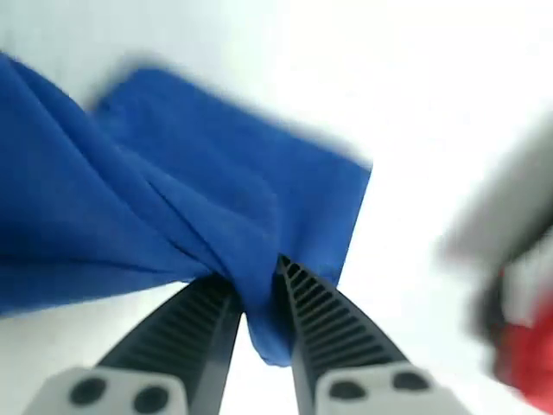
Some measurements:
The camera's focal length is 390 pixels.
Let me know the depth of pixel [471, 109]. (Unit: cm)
~17 cm
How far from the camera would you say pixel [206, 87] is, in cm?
~17 cm
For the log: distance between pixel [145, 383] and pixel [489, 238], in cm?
~17 cm
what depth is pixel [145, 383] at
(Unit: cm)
~7 cm
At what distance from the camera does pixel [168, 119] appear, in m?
~0.16 m
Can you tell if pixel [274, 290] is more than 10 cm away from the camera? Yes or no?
yes
